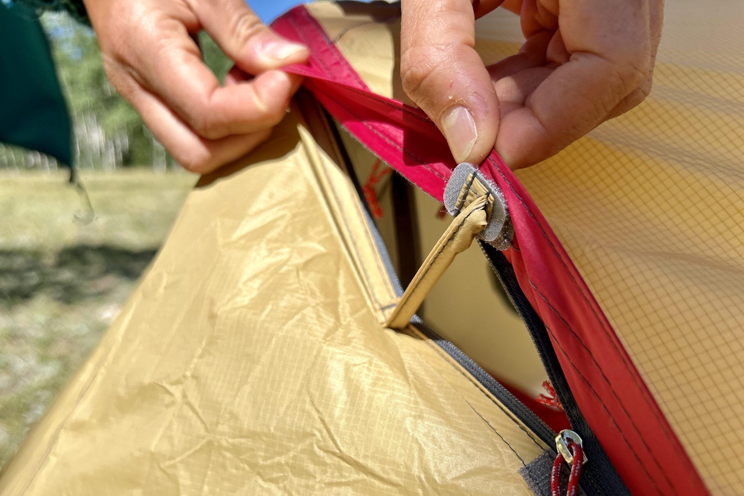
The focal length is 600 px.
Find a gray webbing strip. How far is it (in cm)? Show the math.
Position in the image: (497, 209)
Edges: (452, 171), (510, 245)
Size in pixels = √((510 − 452)² + (245 − 171)²) = 94 px
True size ≈ 2.7 cm
Depth = focal length × true size / size in pixels = 600 × 2.7 / 94 = 17.2 cm
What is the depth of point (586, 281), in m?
0.165
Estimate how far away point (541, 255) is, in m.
0.164
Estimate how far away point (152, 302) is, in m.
0.231
